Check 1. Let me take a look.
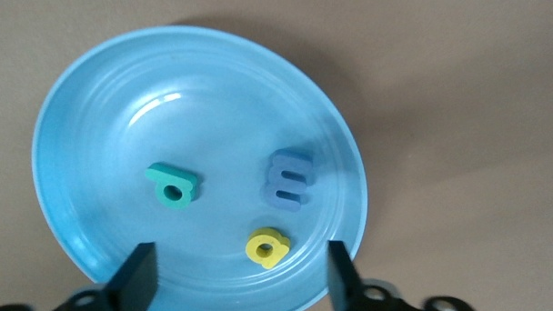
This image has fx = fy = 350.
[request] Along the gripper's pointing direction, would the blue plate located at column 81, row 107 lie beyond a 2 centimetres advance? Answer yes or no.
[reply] yes
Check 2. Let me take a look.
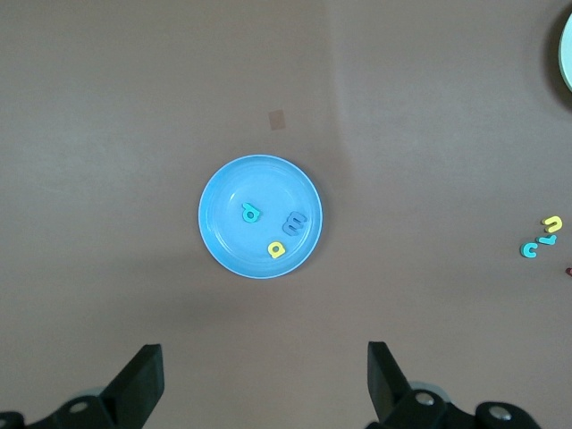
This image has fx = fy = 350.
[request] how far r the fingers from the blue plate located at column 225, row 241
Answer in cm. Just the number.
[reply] 41.8
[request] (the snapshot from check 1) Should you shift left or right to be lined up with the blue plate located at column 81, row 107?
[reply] left
